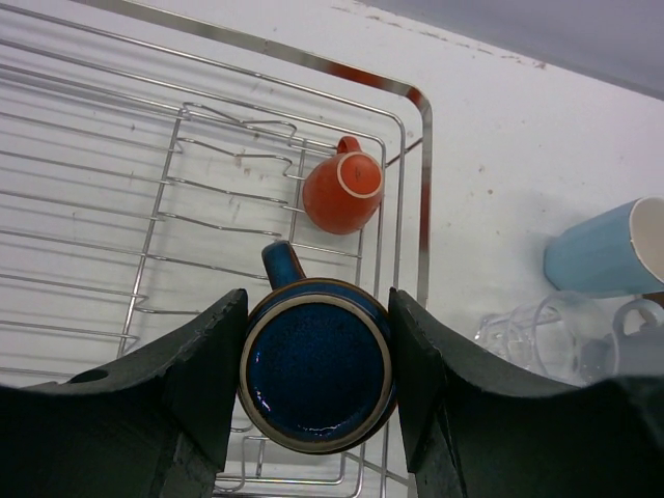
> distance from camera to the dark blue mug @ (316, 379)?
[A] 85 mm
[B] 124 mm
B
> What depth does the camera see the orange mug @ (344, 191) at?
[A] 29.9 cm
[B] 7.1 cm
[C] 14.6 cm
A
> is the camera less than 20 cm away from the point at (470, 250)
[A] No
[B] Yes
A
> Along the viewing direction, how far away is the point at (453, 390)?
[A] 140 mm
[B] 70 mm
B
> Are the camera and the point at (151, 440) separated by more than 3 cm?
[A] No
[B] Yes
B
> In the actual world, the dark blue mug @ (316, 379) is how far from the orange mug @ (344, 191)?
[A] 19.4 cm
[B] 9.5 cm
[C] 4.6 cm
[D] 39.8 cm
A
